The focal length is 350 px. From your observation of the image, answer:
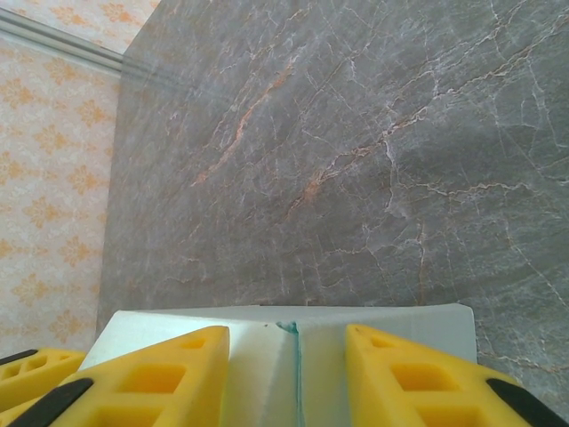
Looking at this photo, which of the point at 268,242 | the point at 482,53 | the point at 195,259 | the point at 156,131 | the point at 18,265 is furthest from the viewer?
the point at 18,265

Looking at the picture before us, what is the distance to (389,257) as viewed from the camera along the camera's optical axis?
0.182m

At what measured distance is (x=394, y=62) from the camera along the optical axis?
7.61 inches

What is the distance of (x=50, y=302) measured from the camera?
63.8 cm

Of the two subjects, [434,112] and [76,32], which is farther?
[76,32]

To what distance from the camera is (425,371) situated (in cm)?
7.1

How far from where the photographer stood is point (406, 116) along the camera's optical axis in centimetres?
18.4

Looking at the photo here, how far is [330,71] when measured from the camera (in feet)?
0.760

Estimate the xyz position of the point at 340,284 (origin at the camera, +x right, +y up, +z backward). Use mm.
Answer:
(31, -43, -205)

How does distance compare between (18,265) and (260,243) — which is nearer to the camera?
(260,243)

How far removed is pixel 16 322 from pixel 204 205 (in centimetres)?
51.2

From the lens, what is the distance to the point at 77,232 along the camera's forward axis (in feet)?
2.223

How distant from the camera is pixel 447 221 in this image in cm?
16.1

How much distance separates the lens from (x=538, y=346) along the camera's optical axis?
0.130 meters

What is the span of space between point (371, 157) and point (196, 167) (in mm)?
225

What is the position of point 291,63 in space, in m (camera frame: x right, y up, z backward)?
(0.002, 0.113, -0.265)

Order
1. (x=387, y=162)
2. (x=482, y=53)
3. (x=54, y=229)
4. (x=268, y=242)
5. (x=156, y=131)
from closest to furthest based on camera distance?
(x=482, y=53)
(x=387, y=162)
(x=268, y=242)
(x=156, y=131)
(x=54, y=229)

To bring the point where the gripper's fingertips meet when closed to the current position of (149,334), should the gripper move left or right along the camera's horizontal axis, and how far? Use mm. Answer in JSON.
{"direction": "left", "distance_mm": 56}

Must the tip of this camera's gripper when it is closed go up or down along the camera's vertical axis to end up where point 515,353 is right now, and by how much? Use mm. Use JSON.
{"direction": "down", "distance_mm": 21}

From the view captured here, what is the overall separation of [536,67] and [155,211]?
1.377ft

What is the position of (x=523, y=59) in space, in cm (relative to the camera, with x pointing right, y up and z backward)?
(9.9, 6.3, -14.4)

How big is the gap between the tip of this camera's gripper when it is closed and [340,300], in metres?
0.116

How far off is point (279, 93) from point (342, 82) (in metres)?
0.066

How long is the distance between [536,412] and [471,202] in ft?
0.371

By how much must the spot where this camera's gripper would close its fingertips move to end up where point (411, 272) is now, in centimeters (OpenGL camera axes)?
(6.1, 0.4, -7.9)

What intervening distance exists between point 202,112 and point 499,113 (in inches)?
11.75

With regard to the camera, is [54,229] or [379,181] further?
[54,229]
